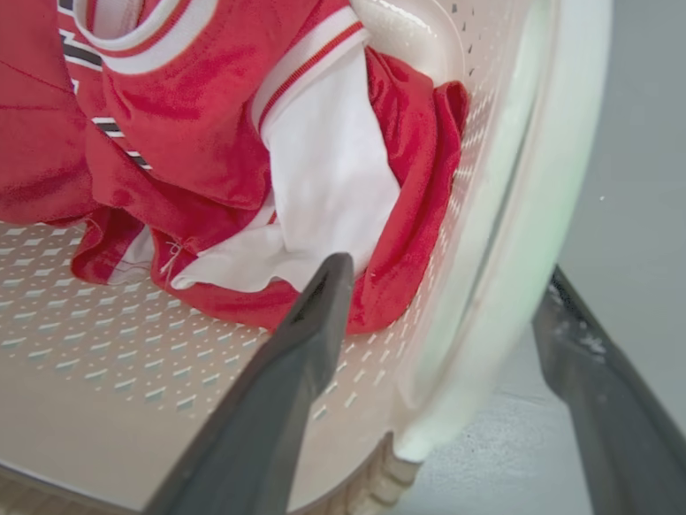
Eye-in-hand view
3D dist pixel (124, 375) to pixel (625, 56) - 29.4 cm
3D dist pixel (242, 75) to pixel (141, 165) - 6.2 cm
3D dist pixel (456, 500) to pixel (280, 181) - 21.3 cm
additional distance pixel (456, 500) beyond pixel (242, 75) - 6.8 cm
